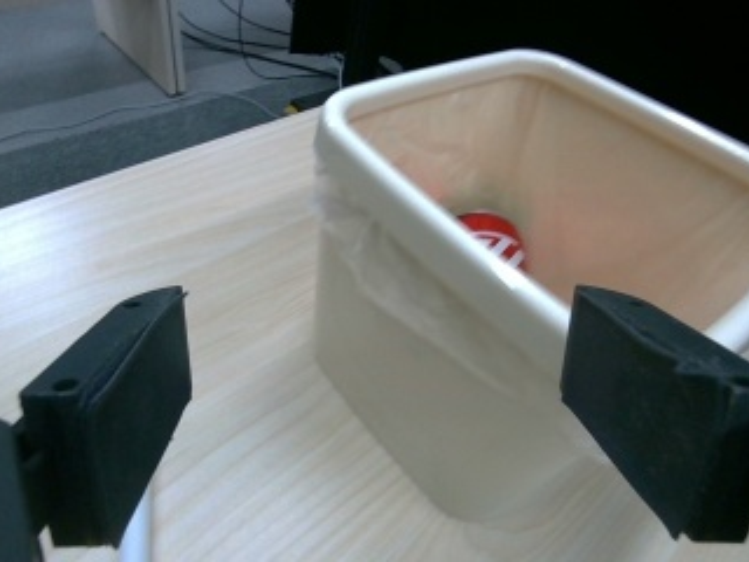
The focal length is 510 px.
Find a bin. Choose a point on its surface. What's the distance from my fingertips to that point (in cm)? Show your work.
Where the fingertips would meet: at (382, 315), depth: about 11.4 cm
Bin: at (658, 214), depth: about 24.9 cm
Ahead = object depth - fingertip depth = 24.9 - 11.4 = 13.5 cm
Right of the fingertips: about 14.8 cm
Down from the fingertips: about -4.1 cm
Straight-line distance = sqrt(ahead^2 + right^2 + down^2) = sqrt(13.5^2 + 14.8^2 + (-4.1)^2) = 20.4 cm
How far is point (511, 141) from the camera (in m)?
0.29
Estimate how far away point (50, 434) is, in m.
0.06
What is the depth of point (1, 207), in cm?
123.1
